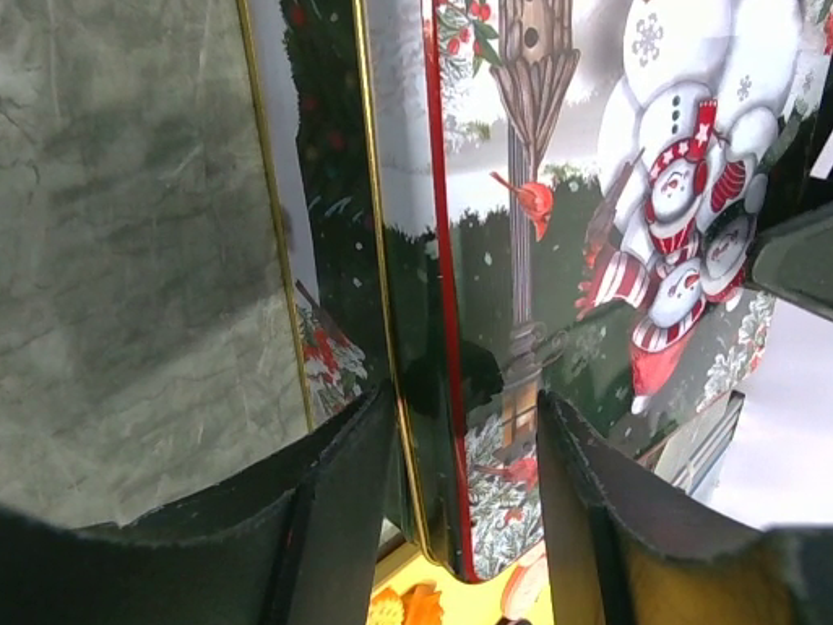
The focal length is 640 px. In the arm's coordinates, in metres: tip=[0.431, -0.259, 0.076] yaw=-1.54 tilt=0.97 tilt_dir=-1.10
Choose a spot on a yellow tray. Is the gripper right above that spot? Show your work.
Yellow tray: pixel (471, 606)
Spot straight below the gripper: (464, 400)
Gap right in the picture ≈ 0.080 m
Gap up in the picture ≈ -0.217 m
Picture right, in the arm's axes = (cos(yaw), sin(yaw)) = (cos(-1.54), sin(-1.54)) = (0.031, -1.000)
Picture up, in the arm's axes = (-sin(yaw), cos(yaw)) = (1.000, 0.031)
Move = gap right × picture right + gap up × picture up = 0.080 × (0.031, -1.000) + (-0.217) × (1.000, 0.031) = (-0.215, -0.087) m
New position = tip + move = (0.431, -0.259) + (-0.215, -0.087) = (0.216, -0.346) m
Length of the move = √((-0.215)² + (-0.087)²) = 0.232 m
Lined up (within 0.02 m)? 0.232 ≥ 0.02, so no
